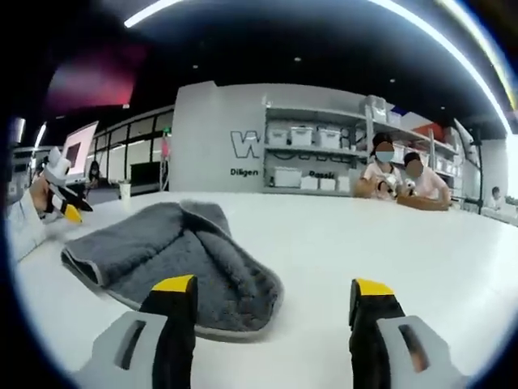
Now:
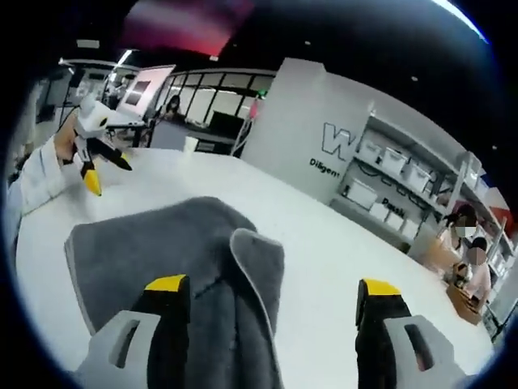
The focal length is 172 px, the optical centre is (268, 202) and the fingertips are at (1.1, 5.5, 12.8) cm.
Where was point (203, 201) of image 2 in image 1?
[154, 205]
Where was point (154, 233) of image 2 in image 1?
[128, 227]
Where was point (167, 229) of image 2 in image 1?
[136, 223]
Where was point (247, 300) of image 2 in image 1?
[209, 231]
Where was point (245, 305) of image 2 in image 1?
[210, 234]
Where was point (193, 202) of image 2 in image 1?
[148, 208]
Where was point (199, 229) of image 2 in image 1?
[158, 215]
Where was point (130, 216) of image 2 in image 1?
[105, 228]
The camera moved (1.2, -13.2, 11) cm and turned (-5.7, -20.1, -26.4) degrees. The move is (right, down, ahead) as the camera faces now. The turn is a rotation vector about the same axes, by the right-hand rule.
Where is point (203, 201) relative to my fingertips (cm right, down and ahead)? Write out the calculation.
Match in image 1: (154, 205)
Lens distortion: too large to triangulate
Depth ≈ 34.2 cm
Right of the camera ≈ -13.7 cm
Down from the camera ≈ -0.2 cm
Offset = (right, down, depth) − fingertips = (-13.7, -0.2, 34.2) − (1.1, 5.5, 12.8) = (-14.8, -5.7, 21.4) cm
Is that point where the fingertips would close? no
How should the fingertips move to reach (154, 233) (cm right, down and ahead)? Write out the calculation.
Match in image 1: (128, 227)
Lens distortion: too large to triangulate
Depth ≈ 21.6 cm
Right of the camera ≈ -17.3 cm
Down from the camera ≈ 4.8 cm
Offset = (right, down, depth) − fingertips = (-17.3, 4.8, 21.6) − (1.1, 5.5, 12.8) = (-18.4, -0.7, 8.8) cm
Is that point where the fingertips would close? no
